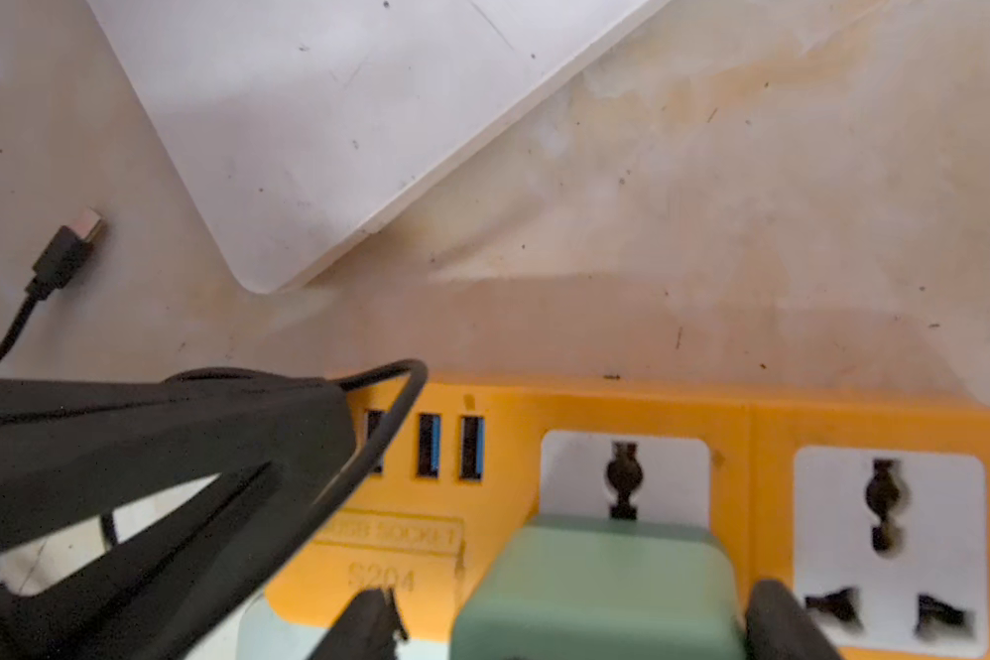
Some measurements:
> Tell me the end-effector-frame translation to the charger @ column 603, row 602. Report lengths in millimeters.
Right by 6 mm, up by 6 mm and forward by 2 mm.
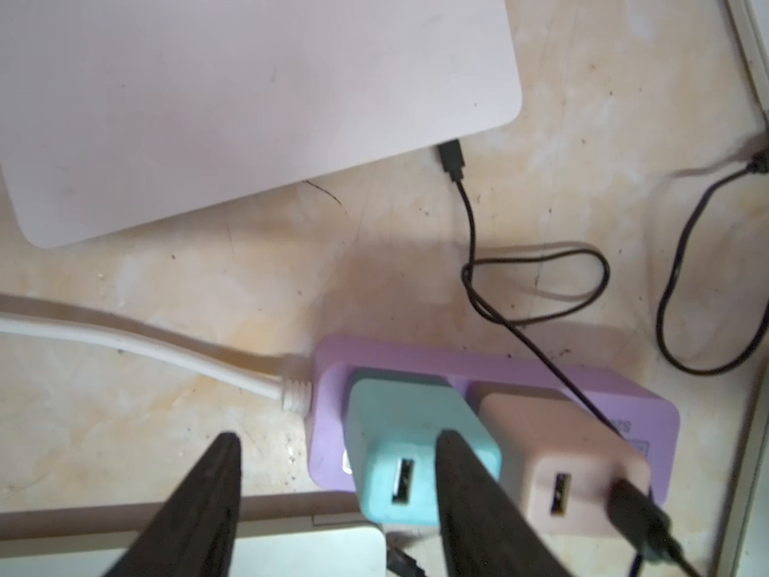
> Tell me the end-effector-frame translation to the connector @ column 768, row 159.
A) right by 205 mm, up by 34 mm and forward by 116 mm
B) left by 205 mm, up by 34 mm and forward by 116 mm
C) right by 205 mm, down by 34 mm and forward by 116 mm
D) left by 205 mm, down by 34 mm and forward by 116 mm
A
